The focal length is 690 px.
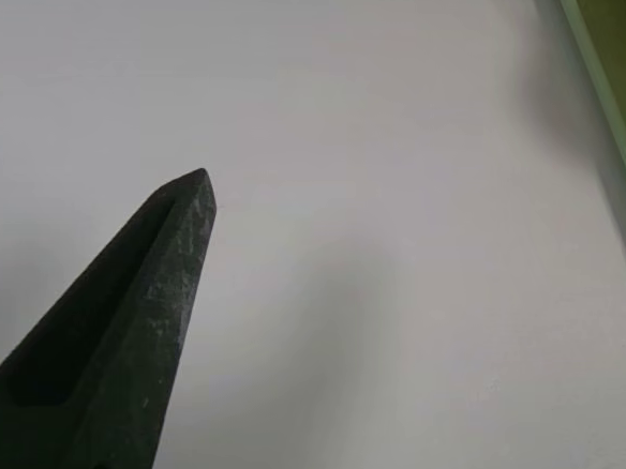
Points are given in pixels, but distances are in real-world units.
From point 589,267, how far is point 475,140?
0.06m

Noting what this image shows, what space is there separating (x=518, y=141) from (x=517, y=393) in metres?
0.09

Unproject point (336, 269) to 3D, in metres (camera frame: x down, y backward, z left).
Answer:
(0.012, -0.233, -0.009)

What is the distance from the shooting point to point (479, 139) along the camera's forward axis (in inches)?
9.71

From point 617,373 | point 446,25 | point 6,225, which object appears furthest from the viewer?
point 446,25

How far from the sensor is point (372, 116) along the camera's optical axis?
251 mm

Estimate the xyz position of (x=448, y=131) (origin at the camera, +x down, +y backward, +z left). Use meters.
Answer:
(-0.038, -0.248, -0.050)

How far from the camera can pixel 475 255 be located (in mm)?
233

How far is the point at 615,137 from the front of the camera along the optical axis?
0.774ft

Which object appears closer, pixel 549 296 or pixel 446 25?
pixel 549 296

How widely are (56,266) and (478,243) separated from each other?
13.9 cm

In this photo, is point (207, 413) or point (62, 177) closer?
point (207, 413)

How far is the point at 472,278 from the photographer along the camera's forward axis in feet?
0.76

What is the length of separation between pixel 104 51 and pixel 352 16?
0.302 feet

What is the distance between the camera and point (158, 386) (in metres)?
0.10

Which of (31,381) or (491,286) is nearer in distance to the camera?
(31,381)

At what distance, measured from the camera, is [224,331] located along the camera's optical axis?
22.8 cm

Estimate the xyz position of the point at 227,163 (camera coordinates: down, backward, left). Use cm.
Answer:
(-2.5, -24.7, 2.8)

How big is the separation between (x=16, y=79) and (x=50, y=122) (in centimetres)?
2.2

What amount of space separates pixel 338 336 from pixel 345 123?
0.254 feet

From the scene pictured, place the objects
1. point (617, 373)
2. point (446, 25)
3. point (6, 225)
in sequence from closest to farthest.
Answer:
point (617, 373)
point (6, 225)
point (446, 25)

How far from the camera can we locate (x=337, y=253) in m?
0.23

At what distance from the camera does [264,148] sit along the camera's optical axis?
0.25m
